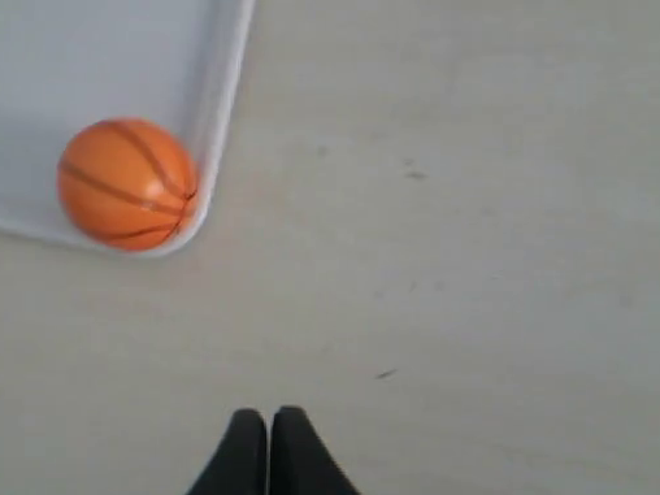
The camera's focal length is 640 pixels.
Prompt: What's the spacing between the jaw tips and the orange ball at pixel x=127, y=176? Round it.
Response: Around 17 cm to the orange ball at pixel x=127, y=176.

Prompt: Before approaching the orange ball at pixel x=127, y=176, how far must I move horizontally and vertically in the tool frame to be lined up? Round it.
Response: The sideways and vertical offset from the gripper's axis to the orange ball at pixel x=127, y=176 is 6 cm left and 2 cm up.

